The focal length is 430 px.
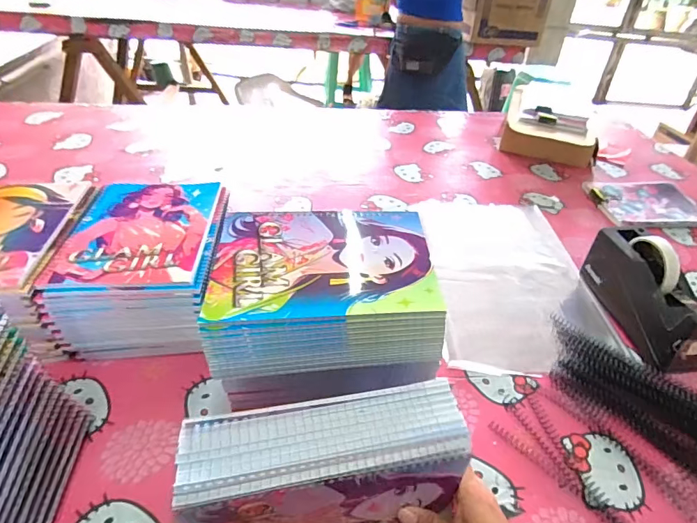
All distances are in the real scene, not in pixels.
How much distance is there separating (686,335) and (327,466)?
465 mm

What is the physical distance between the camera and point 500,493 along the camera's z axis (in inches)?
16.12

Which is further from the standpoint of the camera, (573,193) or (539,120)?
(539,120)

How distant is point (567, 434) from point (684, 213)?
2.039 feet

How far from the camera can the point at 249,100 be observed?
2236mm

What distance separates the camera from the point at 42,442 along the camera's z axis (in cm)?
39.6

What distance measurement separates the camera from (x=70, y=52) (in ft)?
6.53

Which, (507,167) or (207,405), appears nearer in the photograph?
(207,405)

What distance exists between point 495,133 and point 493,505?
0.97 meters

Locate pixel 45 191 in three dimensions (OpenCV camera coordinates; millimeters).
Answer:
(-381, -89, 588)

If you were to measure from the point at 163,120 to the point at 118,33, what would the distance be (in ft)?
3.63

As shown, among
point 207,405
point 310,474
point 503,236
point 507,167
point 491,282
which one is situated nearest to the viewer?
point 310,474

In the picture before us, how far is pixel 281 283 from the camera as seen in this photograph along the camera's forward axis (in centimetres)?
38.0

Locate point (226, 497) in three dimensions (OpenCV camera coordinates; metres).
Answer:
(-0.075, 0.148, 0.278)

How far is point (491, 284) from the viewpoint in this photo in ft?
2.08

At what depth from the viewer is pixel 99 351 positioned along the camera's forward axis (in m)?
0.53

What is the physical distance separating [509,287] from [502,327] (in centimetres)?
8.3

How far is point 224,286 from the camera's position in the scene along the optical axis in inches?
14.79

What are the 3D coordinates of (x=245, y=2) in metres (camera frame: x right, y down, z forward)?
(-0.549, -1.410, 2.406)

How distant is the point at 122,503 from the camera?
0.41 metres

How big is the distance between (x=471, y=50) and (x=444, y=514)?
196.2cm

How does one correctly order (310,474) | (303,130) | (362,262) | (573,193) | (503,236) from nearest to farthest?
(310,474) → (362,262) → (503,236) → (573,193) → (303,130)

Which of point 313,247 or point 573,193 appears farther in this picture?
point 573,193
